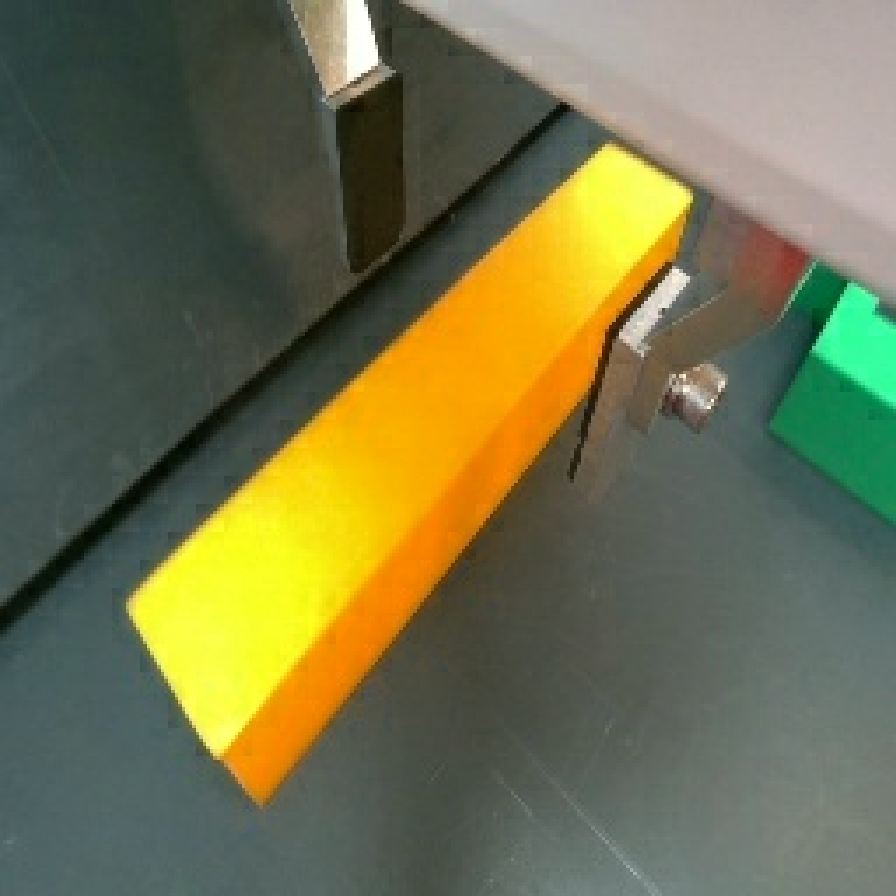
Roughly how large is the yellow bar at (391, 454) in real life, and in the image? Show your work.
Actual size ≈ 19.6 cm
Edge pixels: (190, 711), (627, 156)
Apparent size = sqrt((627 - 190)^2 + (711 - 156)^2) = 706 px
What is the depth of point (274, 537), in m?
0.131
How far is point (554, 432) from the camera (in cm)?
19.1
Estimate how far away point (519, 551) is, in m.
0.170
